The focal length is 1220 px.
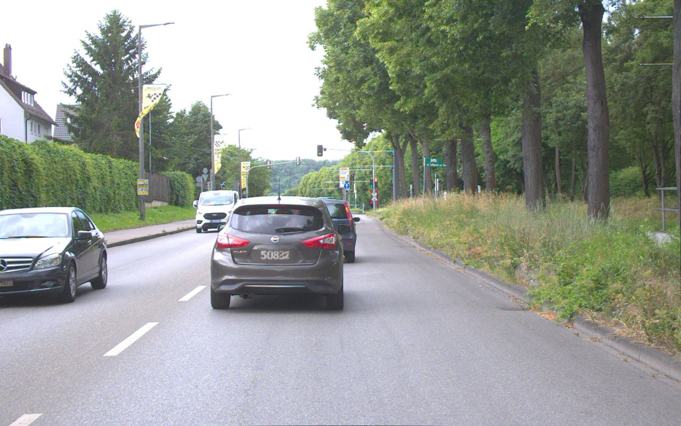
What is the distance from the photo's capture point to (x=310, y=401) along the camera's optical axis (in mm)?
9163

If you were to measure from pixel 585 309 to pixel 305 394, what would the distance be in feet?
20.1

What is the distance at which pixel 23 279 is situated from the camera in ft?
58.8

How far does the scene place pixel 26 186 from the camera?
151ft

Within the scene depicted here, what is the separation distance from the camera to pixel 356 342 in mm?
13177

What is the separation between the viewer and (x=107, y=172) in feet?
206

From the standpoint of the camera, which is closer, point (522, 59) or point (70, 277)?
point (70, 277)

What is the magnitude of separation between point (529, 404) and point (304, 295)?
644cm

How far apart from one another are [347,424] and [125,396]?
2.06m

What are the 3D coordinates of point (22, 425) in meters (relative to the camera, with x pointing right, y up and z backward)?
(-2.13, -1.45, -8.22)

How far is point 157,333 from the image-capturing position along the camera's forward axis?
13574 mm

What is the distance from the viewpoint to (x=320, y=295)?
15325 mm

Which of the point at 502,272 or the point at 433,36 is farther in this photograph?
the point at 433,36

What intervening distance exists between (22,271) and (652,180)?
63.3 meters

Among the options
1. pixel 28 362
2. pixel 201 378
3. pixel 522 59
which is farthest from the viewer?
pixel 522 59

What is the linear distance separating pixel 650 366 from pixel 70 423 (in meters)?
5.63

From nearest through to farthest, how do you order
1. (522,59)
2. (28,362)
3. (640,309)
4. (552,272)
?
(28,362)
(640,309)
(552,272)
(522,59)

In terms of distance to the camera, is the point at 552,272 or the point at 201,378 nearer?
the point at 201,378

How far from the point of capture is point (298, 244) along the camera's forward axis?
1531 cm

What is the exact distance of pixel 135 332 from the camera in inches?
540

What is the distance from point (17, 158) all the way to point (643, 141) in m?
42.5

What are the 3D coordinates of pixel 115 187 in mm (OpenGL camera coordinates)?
(-11777, 1087, -64298)

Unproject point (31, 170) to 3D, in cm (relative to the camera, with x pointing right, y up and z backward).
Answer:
(-1171, 146, -4643)
